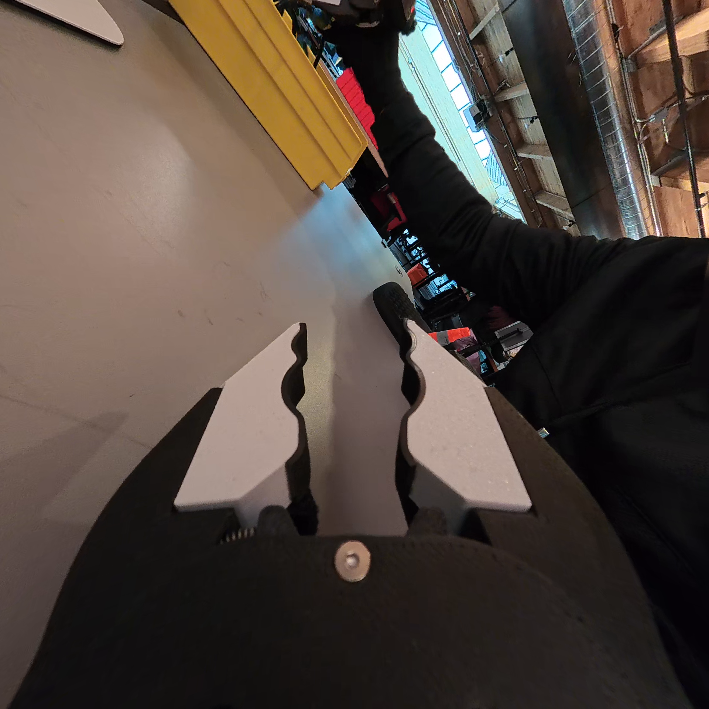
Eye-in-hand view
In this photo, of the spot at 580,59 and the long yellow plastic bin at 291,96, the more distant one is the spot at 580,59.
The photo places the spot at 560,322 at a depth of 0.38 meters.
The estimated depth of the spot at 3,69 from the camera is 0.15 meters.
